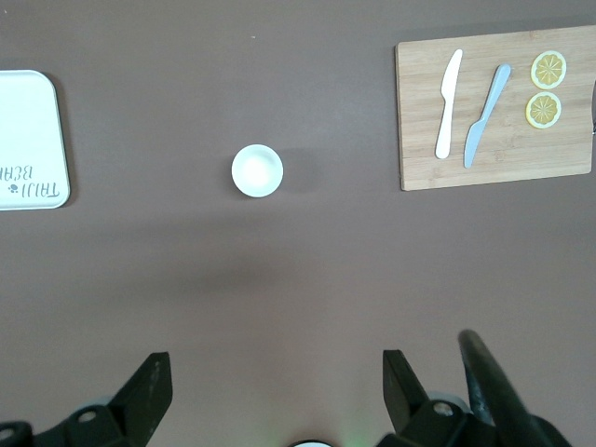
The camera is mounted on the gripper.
what depth is the tray at pixel (33, 140) at
(in mm)
=> 587 mm.
How far apart are point (322, 352) and point (113, 311) in real space, point to point? (in mm)
=> 390 mm.
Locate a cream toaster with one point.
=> Not in frame.
point (37, 404) further than 2000 mm from cam
=> No.
